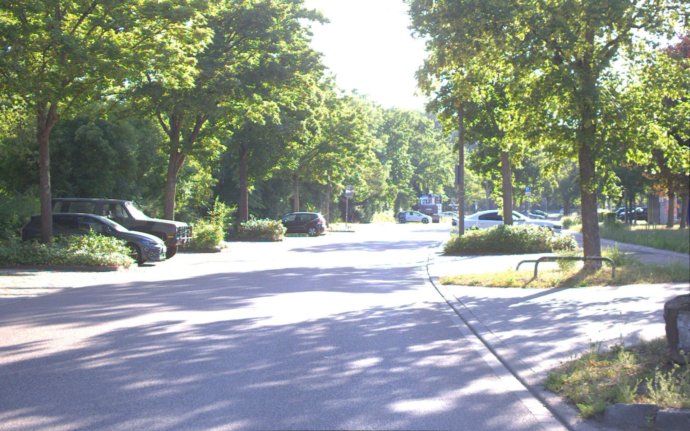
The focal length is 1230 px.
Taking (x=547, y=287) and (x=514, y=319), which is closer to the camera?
(x=514, y=319)

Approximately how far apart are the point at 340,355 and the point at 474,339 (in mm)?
2200

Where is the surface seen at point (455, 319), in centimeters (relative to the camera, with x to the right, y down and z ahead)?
(150, 143, 1637)

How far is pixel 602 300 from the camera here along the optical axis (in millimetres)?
18528

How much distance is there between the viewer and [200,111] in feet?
168

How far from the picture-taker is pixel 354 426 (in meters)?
8.34

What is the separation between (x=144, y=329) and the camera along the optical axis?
47.8 ft

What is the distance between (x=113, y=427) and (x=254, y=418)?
0.97 metres

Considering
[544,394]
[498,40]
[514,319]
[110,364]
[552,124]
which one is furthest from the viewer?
[552,124]

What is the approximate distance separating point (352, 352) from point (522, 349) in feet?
5.97

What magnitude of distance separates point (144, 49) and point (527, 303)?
14553 mm

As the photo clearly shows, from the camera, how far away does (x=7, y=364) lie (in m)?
11.6

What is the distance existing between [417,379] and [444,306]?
7.62 meters

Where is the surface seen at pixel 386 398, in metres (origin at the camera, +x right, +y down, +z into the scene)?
(0.34, 1.45, 9.58)

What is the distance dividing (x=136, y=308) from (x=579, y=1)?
9.38 m

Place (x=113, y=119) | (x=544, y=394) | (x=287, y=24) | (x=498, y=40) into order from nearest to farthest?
(x=544, y=394) → (x=498, y=40) → (x=287, y=24) → (x=113, y=119)

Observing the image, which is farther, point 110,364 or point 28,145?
point 28,145

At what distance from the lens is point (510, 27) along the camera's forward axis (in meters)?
21.0

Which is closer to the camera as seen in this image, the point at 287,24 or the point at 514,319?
the point at 514,319

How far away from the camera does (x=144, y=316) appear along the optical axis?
16.3 meters

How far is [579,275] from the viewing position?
2311 cm

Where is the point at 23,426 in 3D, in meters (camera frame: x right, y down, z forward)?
(-2.14, 1.44, 8.28)

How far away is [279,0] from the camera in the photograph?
43606 mm
